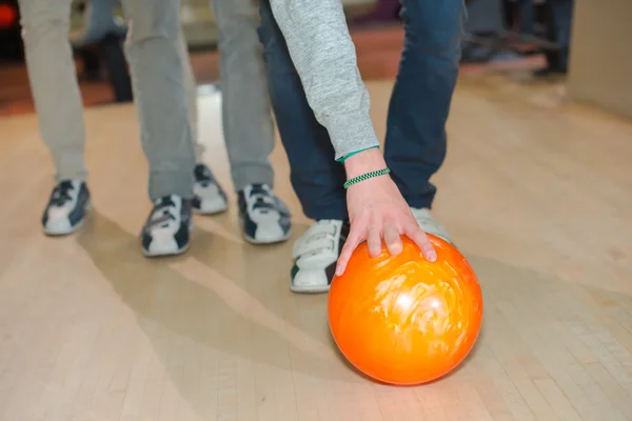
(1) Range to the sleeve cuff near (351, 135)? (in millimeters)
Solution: 1481 mm.
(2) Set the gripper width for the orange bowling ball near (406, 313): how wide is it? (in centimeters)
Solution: Maybe 22 cm.
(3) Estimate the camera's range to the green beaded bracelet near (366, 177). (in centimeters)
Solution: The camera is 148 cm from the green beaded bracelet near (366, 177).
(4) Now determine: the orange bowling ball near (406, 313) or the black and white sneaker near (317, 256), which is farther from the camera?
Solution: It would be the black and white sneaker.
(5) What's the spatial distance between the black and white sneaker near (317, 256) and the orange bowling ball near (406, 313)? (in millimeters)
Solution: My estimate is 412 mm.
